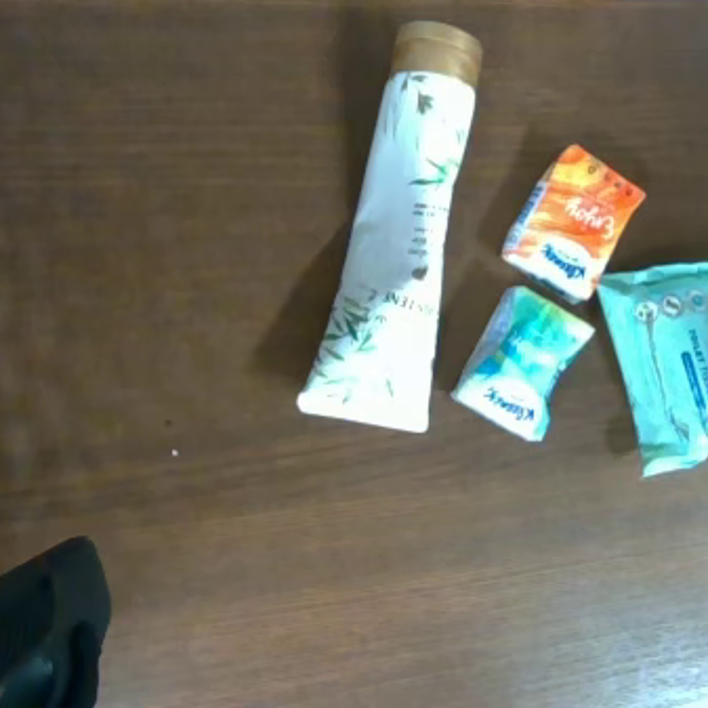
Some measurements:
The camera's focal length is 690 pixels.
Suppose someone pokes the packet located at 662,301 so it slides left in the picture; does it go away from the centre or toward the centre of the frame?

Toward the centre

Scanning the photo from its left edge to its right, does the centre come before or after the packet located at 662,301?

Before

